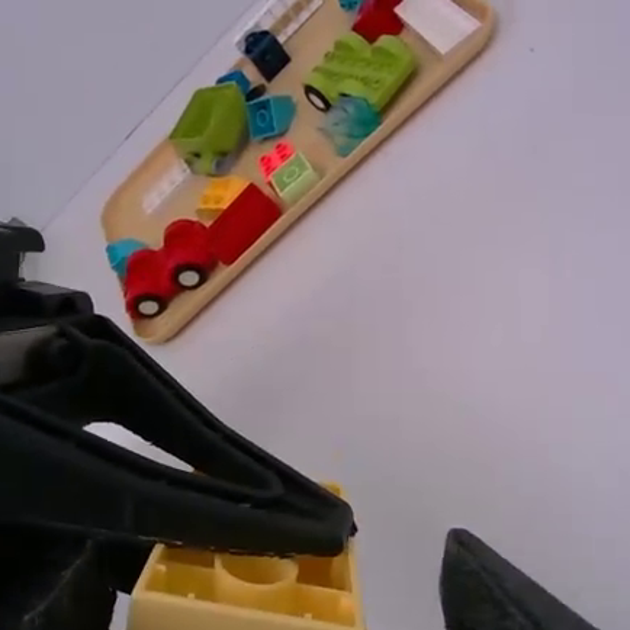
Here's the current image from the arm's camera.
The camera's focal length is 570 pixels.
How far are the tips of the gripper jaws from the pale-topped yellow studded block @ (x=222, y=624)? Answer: 1.9 centimetres.
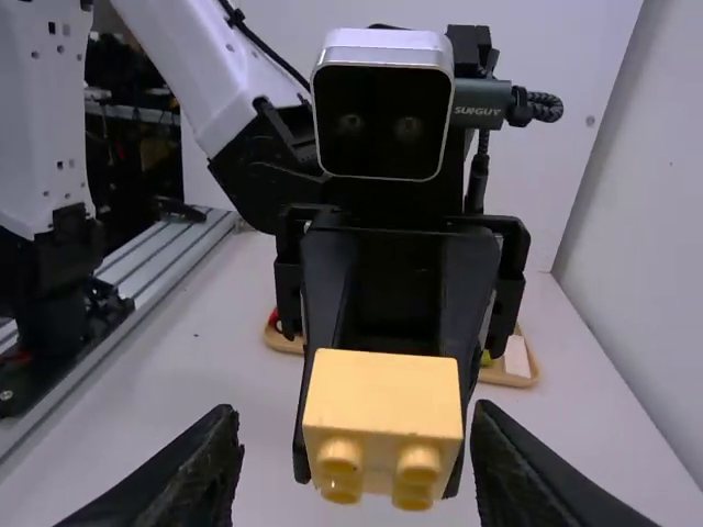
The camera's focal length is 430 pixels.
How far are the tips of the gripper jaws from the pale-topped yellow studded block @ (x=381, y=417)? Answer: 1.0 centimetres.
